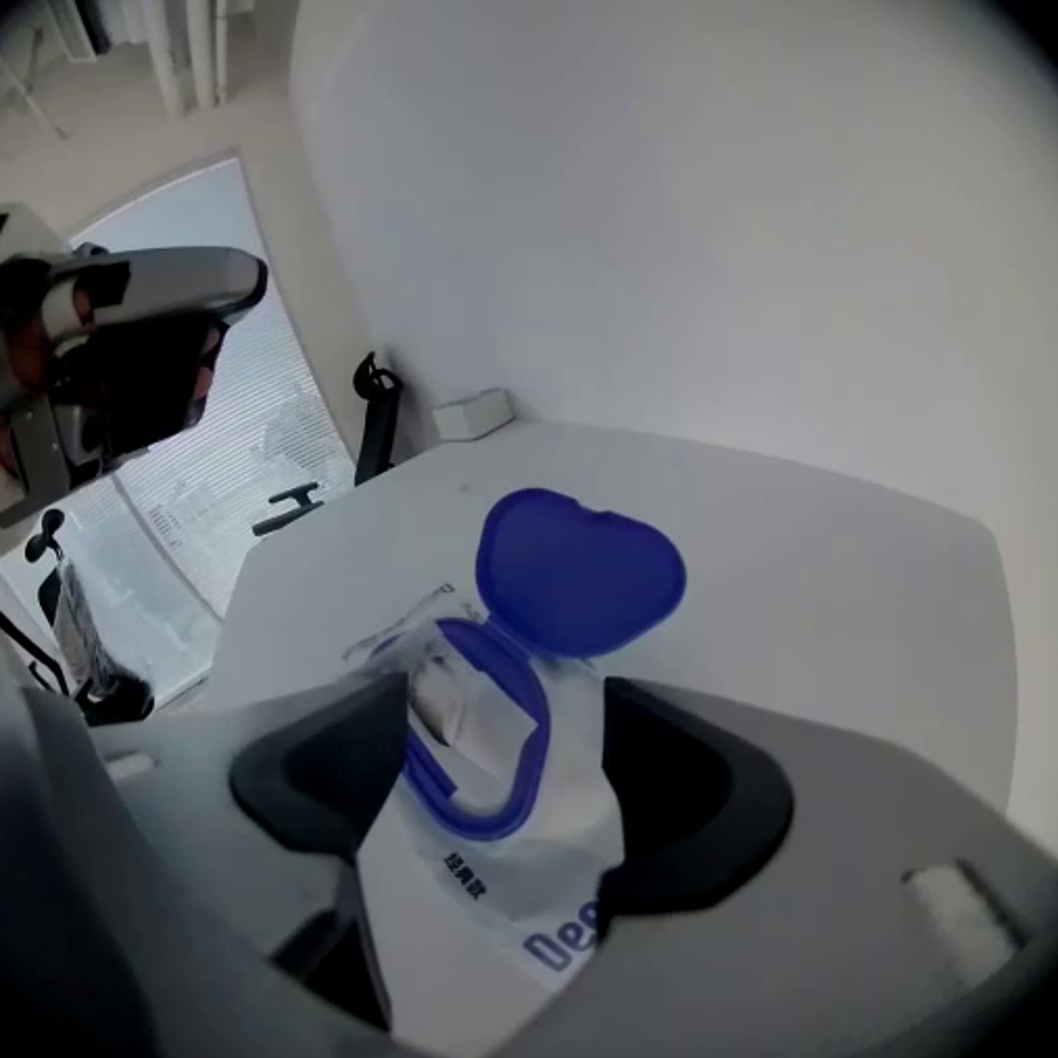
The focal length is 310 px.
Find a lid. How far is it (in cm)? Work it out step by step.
Position in the image: (581, 570)
Opposite edges: (550, 654), (600, 512)
Size in pixels = √((600 − 550)² + (654 − 512)²) = 151 px
Real size ≈ 6.9 cm
Distance = focal length × real size ÷ size in pixels = 310 × 6.9 ÷ 151 = 14.2 cm
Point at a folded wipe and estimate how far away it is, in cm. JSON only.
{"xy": [453, 706], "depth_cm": 12.4}
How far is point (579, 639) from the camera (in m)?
0.129
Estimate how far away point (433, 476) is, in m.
0.498
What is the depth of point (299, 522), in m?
0.518
